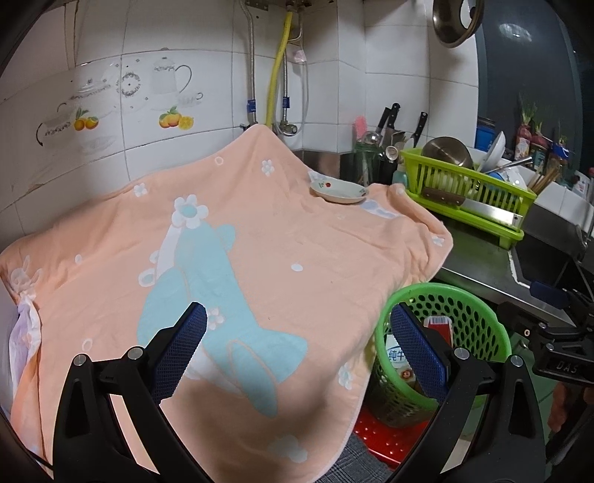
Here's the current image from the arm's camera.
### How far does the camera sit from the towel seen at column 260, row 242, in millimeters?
Roughly 468 mm

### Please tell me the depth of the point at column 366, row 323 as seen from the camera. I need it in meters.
Roughly 0.293 m

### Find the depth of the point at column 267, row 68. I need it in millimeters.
Roughly 583 mm

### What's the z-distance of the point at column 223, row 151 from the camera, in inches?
Roughly 23.4 in

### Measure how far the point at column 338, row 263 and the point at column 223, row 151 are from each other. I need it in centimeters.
Roughly 45.1 cm

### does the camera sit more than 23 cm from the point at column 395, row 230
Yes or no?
Yes

